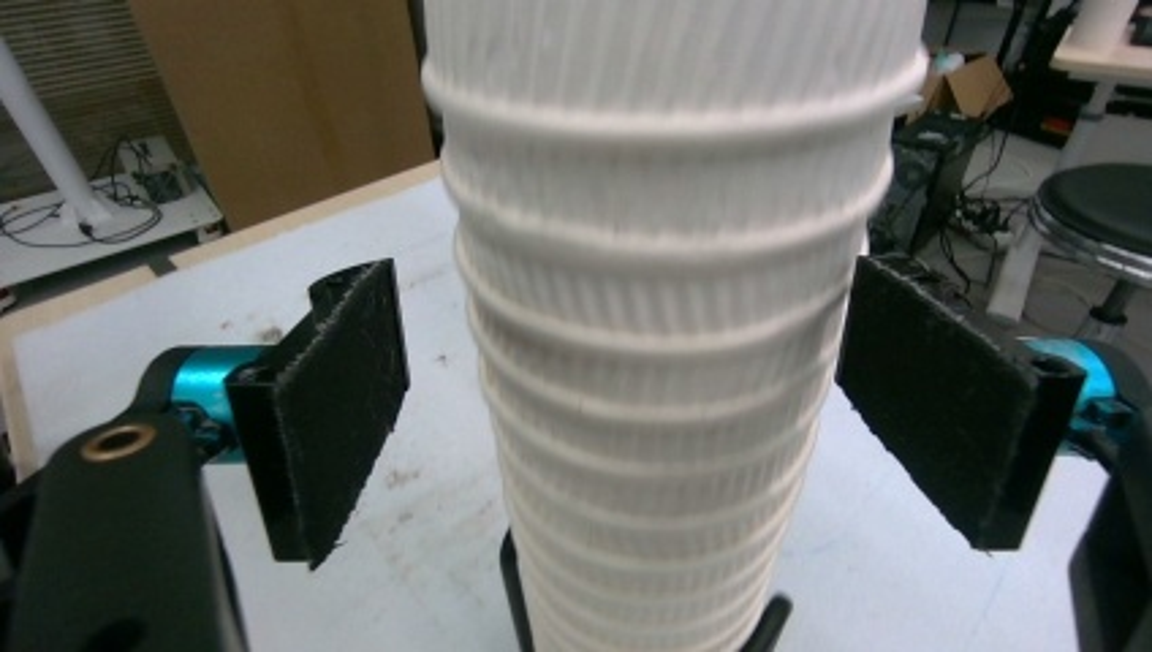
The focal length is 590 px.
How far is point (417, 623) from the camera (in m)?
0.305
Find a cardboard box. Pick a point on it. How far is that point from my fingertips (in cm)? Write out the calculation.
Where the fingertips would meet: pixel (622, 359), depth ~ 11.2 cm
Cardboard box: pixel (289, 74), depth ~ 180.5 cm
Forward = object depth - fingertip depth = 180.5 - 11.2 = 169.3 cm
Right of the fingertips ~ -89.0 cm
Down from the fingertips ~ -77.6 cm
Total distance = sqrt(forward**2 + right**2 + down**2) = sqrt(169.3**2 + (-89.0)**2 + (-77.6)**2) = 206.4 cm
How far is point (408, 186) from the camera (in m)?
0.753
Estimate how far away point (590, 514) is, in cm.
10.7
